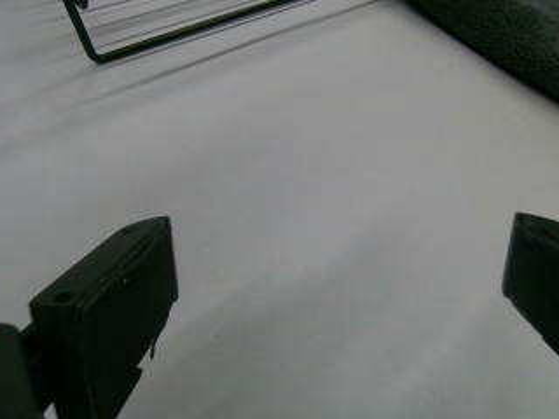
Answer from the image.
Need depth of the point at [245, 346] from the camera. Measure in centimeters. 12.2 centimeters
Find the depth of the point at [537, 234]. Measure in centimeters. 7.6 centimeters
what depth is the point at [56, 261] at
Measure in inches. 5.4 inches
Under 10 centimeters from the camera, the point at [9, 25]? nope
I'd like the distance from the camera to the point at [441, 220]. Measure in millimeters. 154 millimeters
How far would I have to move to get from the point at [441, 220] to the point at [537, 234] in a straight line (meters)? 0.078 meters
